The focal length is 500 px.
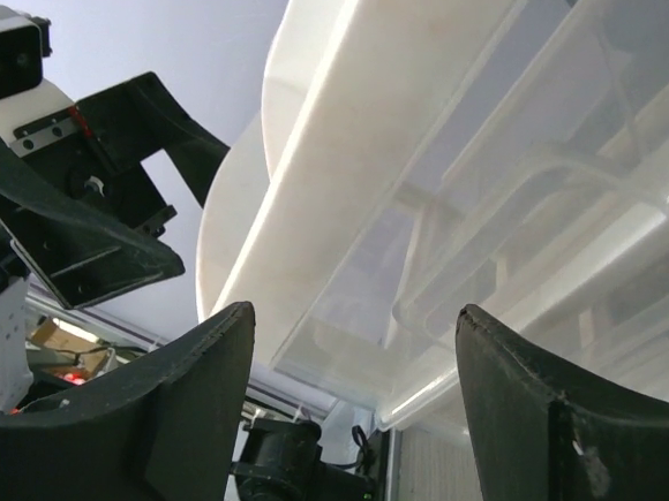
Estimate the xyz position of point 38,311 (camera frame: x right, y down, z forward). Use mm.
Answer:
(-459, 95, 796)

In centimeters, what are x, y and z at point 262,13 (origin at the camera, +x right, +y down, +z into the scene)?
(-8.2, -27.3, 57.6)

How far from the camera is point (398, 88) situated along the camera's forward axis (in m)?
0.11

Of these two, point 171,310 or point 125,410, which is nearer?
point 125,410

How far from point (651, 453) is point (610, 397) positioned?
0.03 meters

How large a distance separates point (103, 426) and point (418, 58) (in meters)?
0.09

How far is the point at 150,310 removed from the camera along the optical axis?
81.5 centimetres

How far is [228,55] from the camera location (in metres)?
0.61

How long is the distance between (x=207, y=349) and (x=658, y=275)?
115 millimetres

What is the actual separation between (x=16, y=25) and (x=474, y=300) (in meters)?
0.29

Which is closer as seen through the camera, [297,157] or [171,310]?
[297,157]

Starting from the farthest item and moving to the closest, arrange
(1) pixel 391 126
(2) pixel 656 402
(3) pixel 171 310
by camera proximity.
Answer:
1. (3) pixel 171 310
2. (1) pixel 391 126
3. (2) pixel 656 402

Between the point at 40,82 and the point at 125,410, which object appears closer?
the point at 125,410

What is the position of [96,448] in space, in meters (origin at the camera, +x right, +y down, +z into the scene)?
(-0.029, 0.025, 0.063)

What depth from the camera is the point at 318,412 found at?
2.740 ft

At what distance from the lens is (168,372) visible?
0.298 ft

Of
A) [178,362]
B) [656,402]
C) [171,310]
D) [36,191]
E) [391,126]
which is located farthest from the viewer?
[171,310]

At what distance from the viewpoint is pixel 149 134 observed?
346mm

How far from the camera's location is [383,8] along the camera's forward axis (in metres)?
0.10

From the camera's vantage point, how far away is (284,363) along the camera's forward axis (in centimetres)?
21.5

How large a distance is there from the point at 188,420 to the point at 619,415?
0.07 metres

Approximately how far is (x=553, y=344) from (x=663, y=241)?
5.0 cm

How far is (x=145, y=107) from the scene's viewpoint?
0.34 metres
